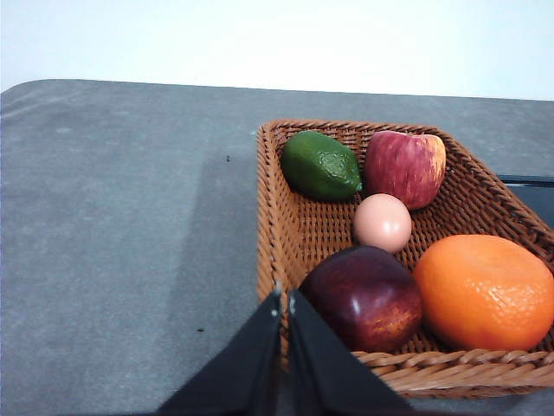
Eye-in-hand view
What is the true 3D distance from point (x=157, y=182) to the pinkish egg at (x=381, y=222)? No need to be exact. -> 9 inches
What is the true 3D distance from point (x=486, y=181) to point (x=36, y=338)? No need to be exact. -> 13 inches
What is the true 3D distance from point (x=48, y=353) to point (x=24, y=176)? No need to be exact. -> 9 inches
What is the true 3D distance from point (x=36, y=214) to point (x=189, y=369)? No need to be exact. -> 9 inches
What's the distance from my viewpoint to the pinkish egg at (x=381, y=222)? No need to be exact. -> 11 inches
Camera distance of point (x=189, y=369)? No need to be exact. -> 9 inches
